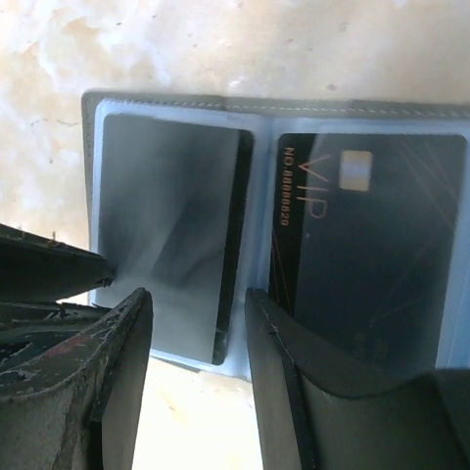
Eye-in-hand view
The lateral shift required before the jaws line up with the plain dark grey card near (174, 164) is 0.008 metres to the left.
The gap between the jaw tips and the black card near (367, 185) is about 0.067 metres.
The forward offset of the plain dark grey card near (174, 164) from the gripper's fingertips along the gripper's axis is 0.033 metres.
